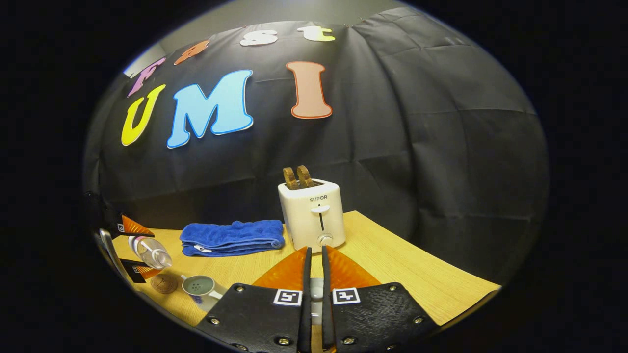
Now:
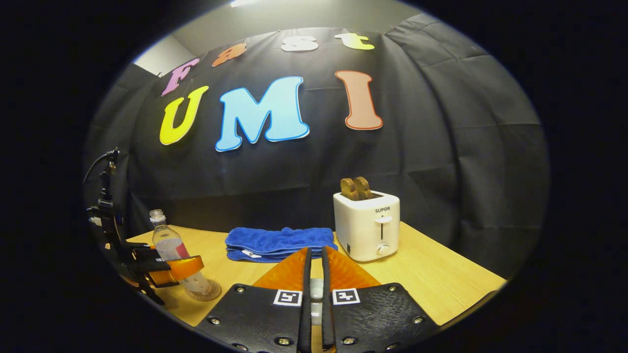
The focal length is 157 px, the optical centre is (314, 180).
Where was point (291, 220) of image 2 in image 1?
[240, 213]
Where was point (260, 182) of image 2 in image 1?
[208, 176]
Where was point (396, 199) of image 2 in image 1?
[336, 187]
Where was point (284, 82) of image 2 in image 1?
[234, 75]
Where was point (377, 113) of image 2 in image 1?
[326, 101]
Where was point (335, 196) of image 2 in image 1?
[279, 186]
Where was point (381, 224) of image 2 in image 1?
[320, 214]
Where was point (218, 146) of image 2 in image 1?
[169, 143]
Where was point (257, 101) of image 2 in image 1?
[206, 96]
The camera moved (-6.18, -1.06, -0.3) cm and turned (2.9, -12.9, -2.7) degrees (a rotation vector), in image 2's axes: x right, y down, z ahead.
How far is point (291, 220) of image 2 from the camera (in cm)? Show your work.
Match in image 1: (240, 213)
Lens distortion: too large to triangulate
Estimated depth ≈ 50.9 cm
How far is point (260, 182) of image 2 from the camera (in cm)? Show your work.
Match in image 1: (208, 176)
Lens distortion: too large to triangulate
Estimated depth ≈ 48.9 cm
